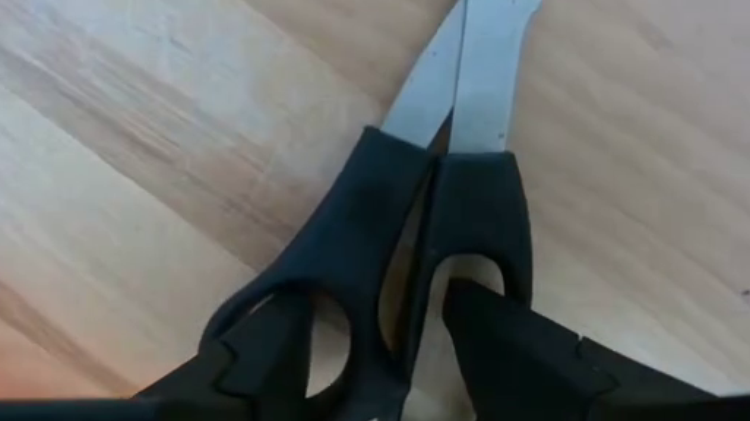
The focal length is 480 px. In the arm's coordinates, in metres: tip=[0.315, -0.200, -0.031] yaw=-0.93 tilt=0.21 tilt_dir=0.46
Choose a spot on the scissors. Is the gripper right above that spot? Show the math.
Scissors: pixel (451, 192)
Spot straight below the gripper: (379, 292)
Gap right in the image ≈ 0.011 m
Gap up in the image ≈ 0.026 m
Image right, in the arm's axes = (cos(yaw), sin(yaw)) = (cos(-0.93), sin(-0.93)) = (0.598, -0.802)
Image up, in the arm's axes = (-sin(yaw), cos(yaw)) = (0.802, 0.598)
Move = gap right · image right + gap up · image up = 0.011 · (0.598, -0.802) + 0.026 · (0.802, 0.598) = (0.027, 0.007) m
Target = tip + move = (0.315, -0.200) + (0.027, 0.007) = (0.342, -0.193) m
Distance to move = √(0.027² + 0.007²) = 0.028 m
Lined up (within 0.02 m)? 0.028 ≥ 0.02, so no
